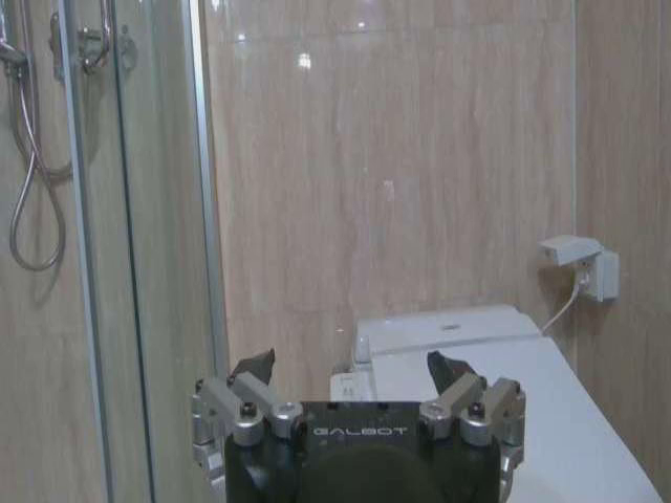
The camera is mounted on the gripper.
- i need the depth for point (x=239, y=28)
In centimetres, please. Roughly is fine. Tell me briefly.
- Measured from the camera, point (x=239, y=28) is 93 cm away.
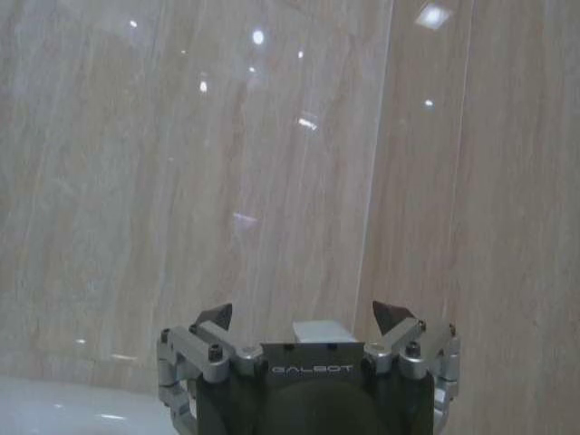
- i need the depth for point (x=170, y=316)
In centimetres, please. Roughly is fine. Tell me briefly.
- Measured from the camera, point (x=170, y=316) is 51 cm away.
